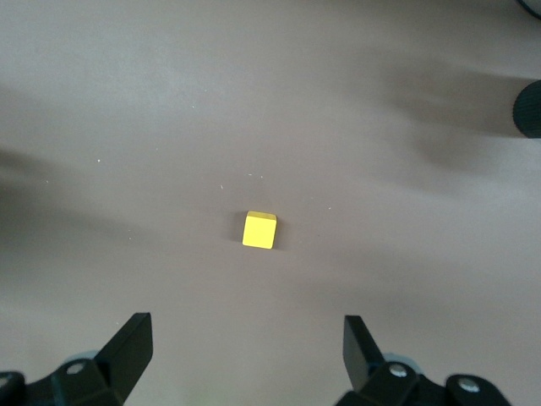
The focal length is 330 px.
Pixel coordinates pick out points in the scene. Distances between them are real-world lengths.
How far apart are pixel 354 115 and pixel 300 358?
45.9cm

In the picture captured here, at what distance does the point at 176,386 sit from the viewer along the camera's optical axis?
25.16 inches

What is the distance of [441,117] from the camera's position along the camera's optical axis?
0.55 meters

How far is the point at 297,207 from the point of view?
0.58 metres

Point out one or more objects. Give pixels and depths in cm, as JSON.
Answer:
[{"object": "block", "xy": [259, 231], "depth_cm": 53.4}]

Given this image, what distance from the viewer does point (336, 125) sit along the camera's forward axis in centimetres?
55.1

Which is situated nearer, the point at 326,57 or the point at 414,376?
the point at 414,376

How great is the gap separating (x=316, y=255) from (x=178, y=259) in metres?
0.25

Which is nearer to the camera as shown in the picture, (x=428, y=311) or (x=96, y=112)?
(x=96, y=112)

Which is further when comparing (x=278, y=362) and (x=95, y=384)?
(x=278, y=362)

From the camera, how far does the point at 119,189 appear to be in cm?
57.4

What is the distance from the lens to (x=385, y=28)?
52.4 cm

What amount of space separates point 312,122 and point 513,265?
0.45 meters

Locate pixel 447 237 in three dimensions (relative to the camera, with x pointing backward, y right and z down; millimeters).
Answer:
(-581, 312, 59)

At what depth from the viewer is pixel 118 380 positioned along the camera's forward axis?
4.68 inches

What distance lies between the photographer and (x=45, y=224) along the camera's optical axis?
58.6cm

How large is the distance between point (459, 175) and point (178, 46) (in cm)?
52.1

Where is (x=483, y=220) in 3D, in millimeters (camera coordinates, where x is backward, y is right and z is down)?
(-575, 373, 28)
